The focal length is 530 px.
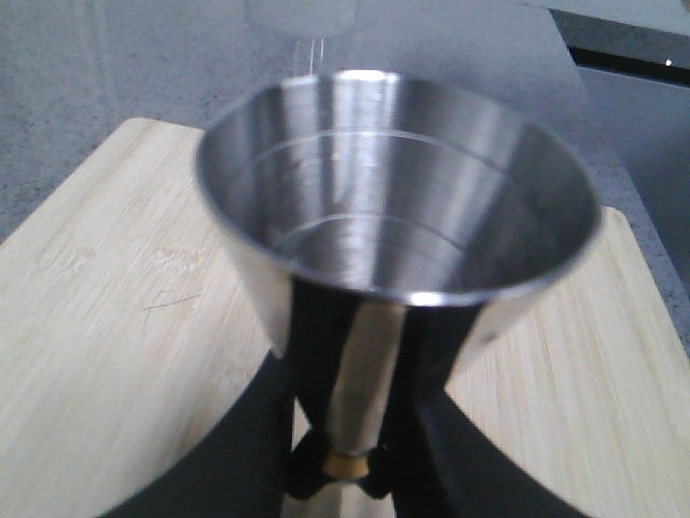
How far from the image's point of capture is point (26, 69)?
1.177 feet

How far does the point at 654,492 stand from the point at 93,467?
16.9cm

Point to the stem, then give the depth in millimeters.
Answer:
(352,432), 83 millimeters

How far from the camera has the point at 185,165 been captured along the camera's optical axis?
0.267 metres

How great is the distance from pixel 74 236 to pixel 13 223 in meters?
0.050

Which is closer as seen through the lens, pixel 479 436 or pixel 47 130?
pixel 479 436

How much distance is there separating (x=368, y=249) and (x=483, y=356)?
10.9cm

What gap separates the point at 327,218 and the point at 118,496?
0.337 feet

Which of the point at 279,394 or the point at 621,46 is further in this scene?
the point at 621,46

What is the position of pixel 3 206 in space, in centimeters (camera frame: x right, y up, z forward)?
(-16.1, 1.4, 25.3)

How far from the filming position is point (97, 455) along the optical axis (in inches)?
6.01

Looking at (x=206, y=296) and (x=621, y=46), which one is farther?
(x=621, y=46)

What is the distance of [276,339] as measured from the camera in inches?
2.72

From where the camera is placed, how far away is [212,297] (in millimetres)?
203

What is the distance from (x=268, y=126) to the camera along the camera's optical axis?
0.273 feet

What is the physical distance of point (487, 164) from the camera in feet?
0.285

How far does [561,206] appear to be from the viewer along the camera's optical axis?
0.070 meters

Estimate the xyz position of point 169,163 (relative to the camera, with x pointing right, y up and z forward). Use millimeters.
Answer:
(-88, 37, 267)
